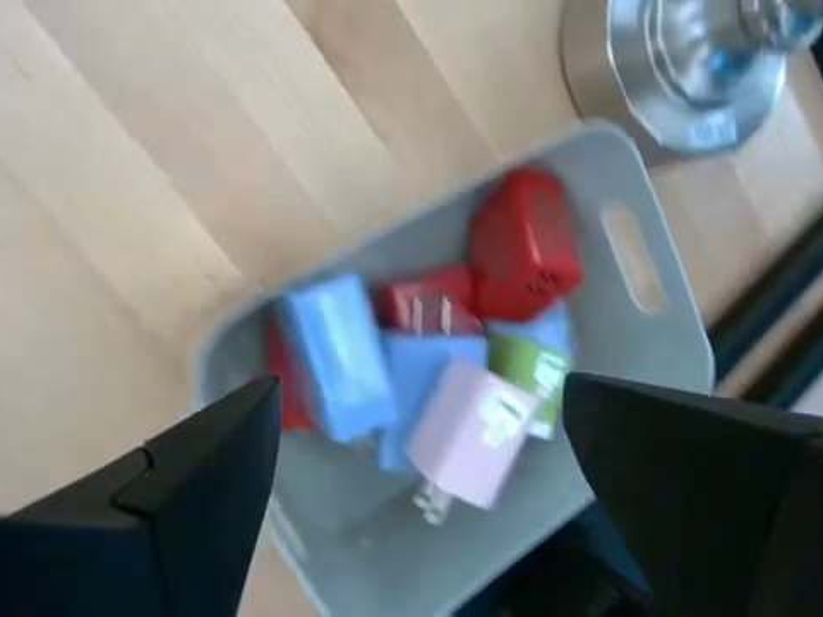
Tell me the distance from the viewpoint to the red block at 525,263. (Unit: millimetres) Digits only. 235
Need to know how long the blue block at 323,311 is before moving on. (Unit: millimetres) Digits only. 61
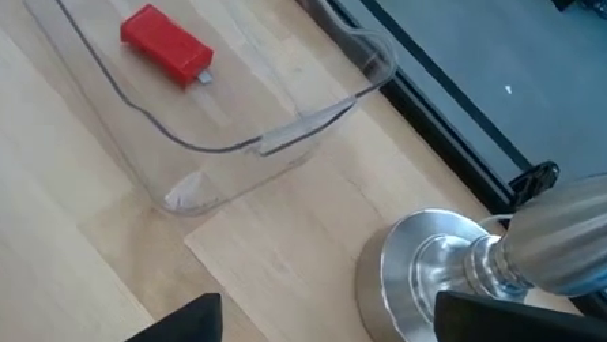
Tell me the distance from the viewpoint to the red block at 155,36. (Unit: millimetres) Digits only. 334
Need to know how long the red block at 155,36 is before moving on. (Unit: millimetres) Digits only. 65
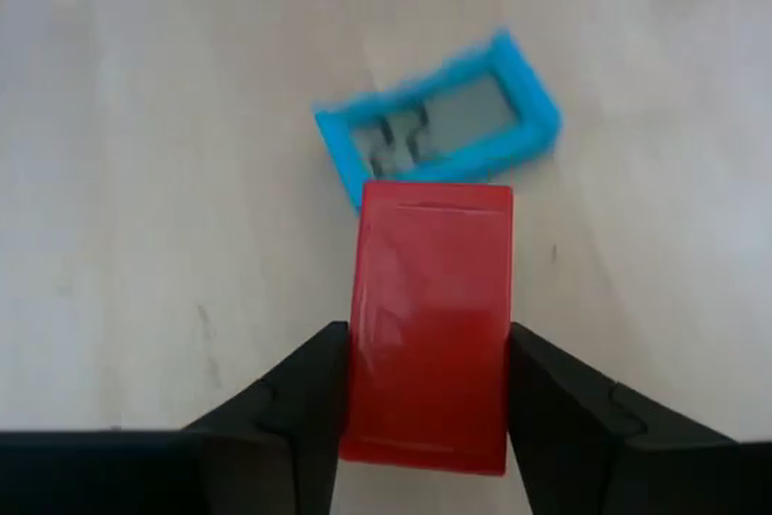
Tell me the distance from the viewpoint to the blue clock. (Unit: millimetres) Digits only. 130
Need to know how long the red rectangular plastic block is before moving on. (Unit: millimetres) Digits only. 60
